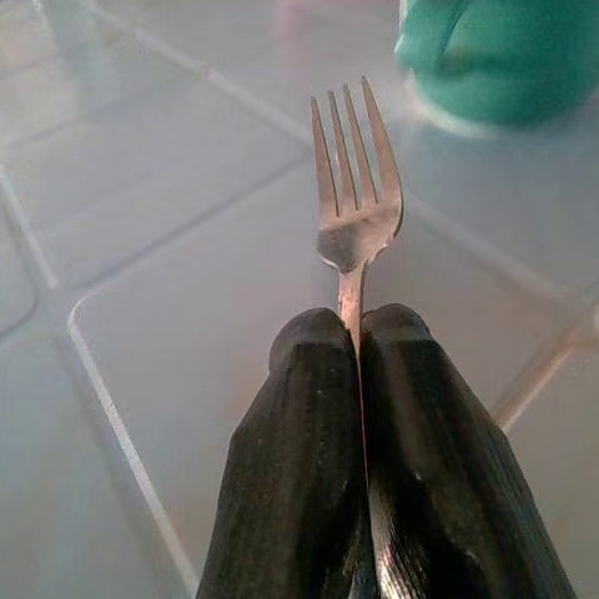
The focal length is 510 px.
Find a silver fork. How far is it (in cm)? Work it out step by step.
Location: (358, 221)
Edges: (321, 218), (401, 214)
Size in the image = √((401 - 321)² + (218 - 214)²) = 80 px
Real size ≈ 2.2 cm
Depth = focal length × real size / size in the image = 510 × 2.2 / 80 = 14.0 cm
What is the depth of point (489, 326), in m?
0.123
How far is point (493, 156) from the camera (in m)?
0.175
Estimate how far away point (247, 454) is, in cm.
6.5
